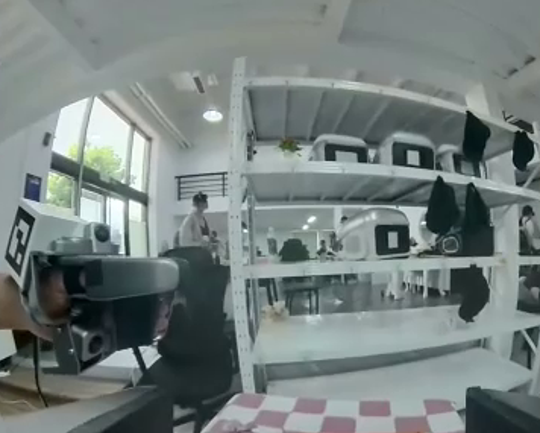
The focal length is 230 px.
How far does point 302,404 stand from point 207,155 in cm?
705.7

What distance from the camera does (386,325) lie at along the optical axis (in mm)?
1061

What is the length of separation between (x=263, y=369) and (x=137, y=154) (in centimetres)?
636.6

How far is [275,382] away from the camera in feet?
4.29

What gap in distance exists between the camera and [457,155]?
3.391ft

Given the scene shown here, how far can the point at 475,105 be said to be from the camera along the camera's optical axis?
63.98 inches

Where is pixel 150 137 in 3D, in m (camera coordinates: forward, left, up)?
(6.415, 3.313, 2.272)

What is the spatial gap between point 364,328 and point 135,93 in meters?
6.14

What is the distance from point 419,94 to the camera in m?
1.00

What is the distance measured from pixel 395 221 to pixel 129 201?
6034 mm

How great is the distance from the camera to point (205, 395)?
885 mm

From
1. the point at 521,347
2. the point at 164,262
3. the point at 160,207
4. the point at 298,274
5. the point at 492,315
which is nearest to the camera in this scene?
the point at 164,262

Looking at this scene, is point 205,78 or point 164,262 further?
point 205,78

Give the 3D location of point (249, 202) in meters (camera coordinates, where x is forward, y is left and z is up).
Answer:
(1.497, 0.129, 0.087)

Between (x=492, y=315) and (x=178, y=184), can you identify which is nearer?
(x=492, y=315)

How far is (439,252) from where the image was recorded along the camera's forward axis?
1.21 metres

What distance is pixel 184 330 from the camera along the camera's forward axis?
131.5cm

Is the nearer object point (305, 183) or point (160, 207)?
point (305, 183)

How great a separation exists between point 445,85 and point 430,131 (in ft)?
3.31

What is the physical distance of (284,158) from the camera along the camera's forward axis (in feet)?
3.41

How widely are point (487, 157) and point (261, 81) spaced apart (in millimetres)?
1769

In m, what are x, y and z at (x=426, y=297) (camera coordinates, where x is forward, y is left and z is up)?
(2.973, -2.509, -1.200)

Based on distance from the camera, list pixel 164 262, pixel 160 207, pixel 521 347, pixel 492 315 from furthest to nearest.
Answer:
1. pixel 160 207
2. pixel 521 347
3. pixel 492 315
4. pixel 164 262
